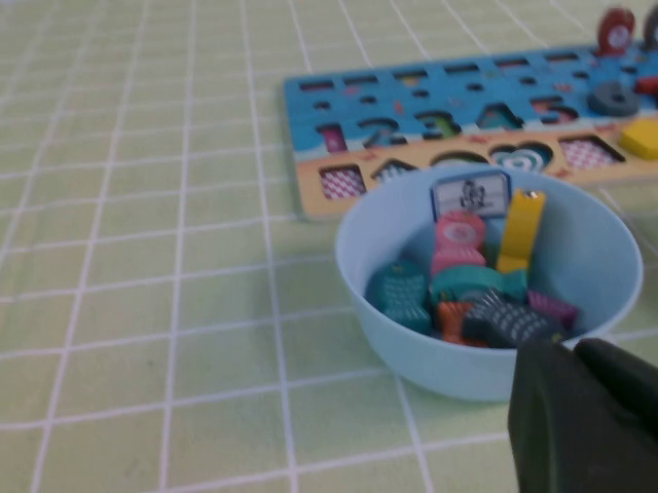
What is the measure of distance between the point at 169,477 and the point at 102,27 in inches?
19.73

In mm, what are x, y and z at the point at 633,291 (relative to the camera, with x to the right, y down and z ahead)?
(110, 14, 230)

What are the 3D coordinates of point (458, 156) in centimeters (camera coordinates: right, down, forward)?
(7.8, -5.9, 38.5)

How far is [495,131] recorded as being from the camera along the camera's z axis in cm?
39.9

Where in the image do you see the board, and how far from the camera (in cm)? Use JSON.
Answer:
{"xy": [453, 123], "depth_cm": 41.2}

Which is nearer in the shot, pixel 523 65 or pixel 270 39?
pixel 523 65

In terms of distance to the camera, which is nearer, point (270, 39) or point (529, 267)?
point (529, 267)

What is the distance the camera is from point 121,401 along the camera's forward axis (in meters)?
0.261

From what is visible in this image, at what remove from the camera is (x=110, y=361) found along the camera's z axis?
27.8cm

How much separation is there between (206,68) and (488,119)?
0.238 m

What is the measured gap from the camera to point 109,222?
357mm

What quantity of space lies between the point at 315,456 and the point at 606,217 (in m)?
0.155

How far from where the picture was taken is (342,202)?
1.158ft

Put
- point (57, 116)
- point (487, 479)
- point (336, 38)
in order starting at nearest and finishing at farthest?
1. point (487, 479)
2. point (57, 116)
3. point (336, 38)

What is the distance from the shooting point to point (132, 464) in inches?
9.40

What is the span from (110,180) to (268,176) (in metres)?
0.099

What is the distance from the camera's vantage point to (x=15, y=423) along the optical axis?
0.255 metres

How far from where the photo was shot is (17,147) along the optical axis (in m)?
0.431
